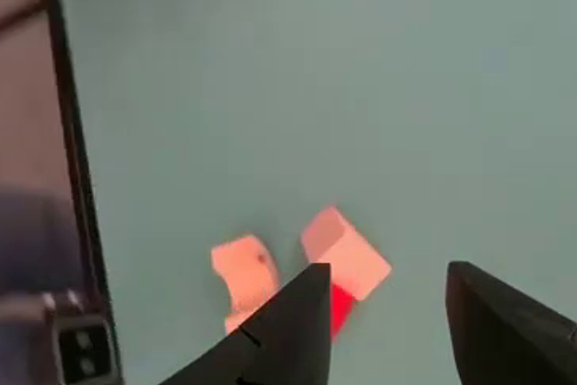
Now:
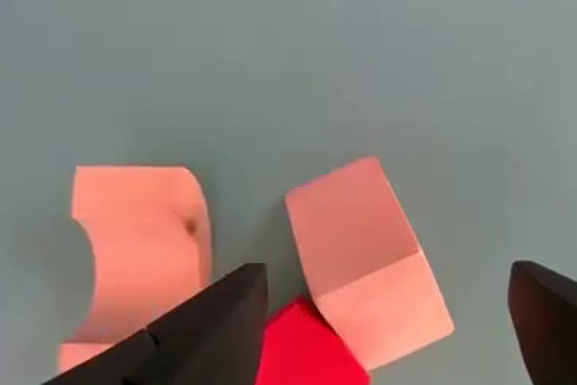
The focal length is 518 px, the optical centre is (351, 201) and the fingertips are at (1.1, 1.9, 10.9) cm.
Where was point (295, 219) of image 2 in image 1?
[303, 241]
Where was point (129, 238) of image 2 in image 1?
[239, 274]
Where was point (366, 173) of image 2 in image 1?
[329, 213]
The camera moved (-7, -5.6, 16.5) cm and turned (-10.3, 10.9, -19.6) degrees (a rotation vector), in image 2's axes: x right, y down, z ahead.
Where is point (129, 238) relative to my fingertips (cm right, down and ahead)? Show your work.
Match in image 1: (239, 274)
Lens distortion: small
With the camera's turn undone = (239, 274) rotated by (10.3, -10.9, 19.6) degrees = (129, 122)
Disparity in y = 122 - 238 = -116 px
Pixels from centre = 122 - 201 = -79 px
Depth = (focal length * move down - pixels from centre * move ahead) / disparity = (518 * (-5.6) - (-79) * 16.5) / (-116) = (-2900.8 - (-1303.5)) / (-116) = -1597.3 / (-116) = 13.8 cm
Right of the camera = (x - centre x) * depth / focal length = (129 - 351) * 13.8 / 518 = -5.9 cm
Down from the camera = (y - centre y) * depth / focal length = (238 - 201) * 13.8 / 518 = 1.0 cm
From the fingertips = (right, down, depth) - fingertips = (-5.9, 1.0, 13.8) - (1.1, 1.9, 10.9) = (-7.0, -0.9, 2.9) cm
Between the fingers? no
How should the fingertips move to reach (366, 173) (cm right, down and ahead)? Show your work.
Match in image 1: (329, 213)
Lens distortion: small
With the camera's turn undone = (329, 213) rotated by (10.3, -10.9, 19.6) degrees = (242, 94)
Disparity in x = 242 - 366 = -124 px
Pixels from centre = 242 - 351 = -109 px
Depth = (focal length * move right - pixels from centre * move ahead) / disparity = (518 * (-7) - (-109) * 16.5) / (-124) = (-3626 - (-1798.5)) / (-124) = -1827.5 / (-124) = 14.7 cm
Right of the camera = (x - centre x) * depth / focal length = (366 - 351) * 14.7 / 518 = 0.4 cm
Down from the camera = (y - centre y) * depth / focal length = (173 - 201) * 14.7 / 518 = -0.8 cm
From the fingertips = (right, down, depth) - fingertips = (0.4, -0.8, 14.7) - (1.1, 1.9, 10.9) = (-0.7, -2.7, 3.8) cm
Between the fingers? no
